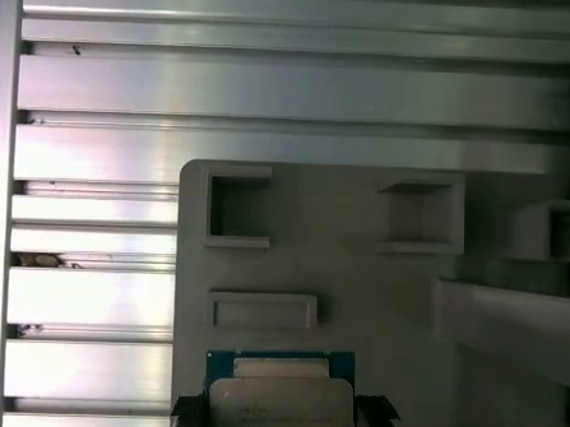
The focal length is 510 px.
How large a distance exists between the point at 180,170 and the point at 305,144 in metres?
0.071

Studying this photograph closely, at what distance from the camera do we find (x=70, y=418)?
267mm

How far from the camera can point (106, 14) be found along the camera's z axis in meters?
0.282

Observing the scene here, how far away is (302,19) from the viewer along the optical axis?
0.293 metres

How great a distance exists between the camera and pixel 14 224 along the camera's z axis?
27.1 centimetres

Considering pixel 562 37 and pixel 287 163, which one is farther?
pixel 562 37

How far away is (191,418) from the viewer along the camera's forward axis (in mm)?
131

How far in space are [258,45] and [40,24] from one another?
12.4cm

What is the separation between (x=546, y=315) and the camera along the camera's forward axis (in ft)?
0.588

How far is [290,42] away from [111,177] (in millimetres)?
127

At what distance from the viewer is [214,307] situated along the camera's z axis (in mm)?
260

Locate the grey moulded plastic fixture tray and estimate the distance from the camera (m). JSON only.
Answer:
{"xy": [353, 293], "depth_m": 0.279}

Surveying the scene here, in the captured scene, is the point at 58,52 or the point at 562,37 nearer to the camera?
the point at 58,52

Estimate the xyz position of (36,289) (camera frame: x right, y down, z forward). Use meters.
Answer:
(-0.138, 0.042, 0.268)

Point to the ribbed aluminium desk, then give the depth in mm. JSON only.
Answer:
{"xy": [290, 88], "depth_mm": 289}

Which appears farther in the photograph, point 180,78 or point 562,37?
point 562,37

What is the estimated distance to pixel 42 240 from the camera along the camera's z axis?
271mm

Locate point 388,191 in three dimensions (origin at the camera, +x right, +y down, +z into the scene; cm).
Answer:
(5.5, -1.2, 27.6)

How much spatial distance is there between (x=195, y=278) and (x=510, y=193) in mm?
182
